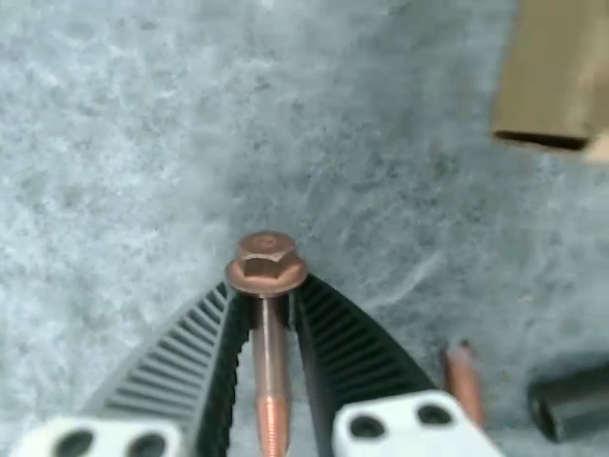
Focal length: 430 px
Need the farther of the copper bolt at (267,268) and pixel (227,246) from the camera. pixel (227,246)
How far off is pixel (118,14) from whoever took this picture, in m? 0.123 m
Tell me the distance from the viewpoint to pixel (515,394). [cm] 14.4 cm
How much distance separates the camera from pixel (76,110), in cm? 12.7 cm
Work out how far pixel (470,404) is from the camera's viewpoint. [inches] 5.3 in
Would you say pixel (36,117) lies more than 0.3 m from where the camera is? no
